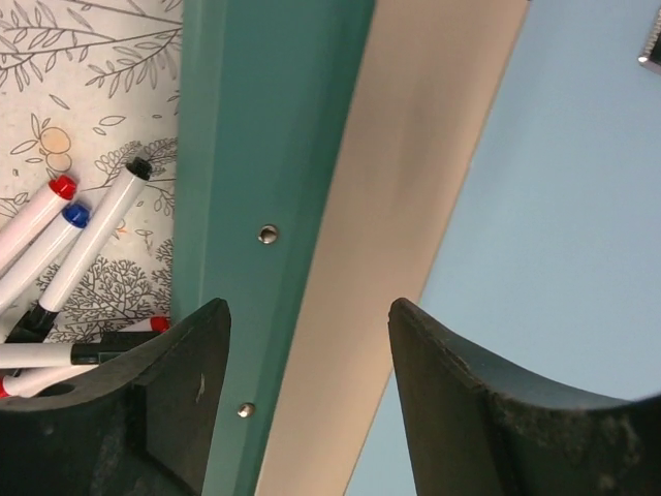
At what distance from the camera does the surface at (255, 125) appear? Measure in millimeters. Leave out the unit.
159
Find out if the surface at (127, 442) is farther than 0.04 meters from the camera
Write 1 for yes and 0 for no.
1
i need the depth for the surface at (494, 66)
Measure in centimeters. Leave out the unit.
15.7
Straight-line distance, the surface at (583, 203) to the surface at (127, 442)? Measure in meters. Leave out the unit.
0.225
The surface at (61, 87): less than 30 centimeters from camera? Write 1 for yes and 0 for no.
1
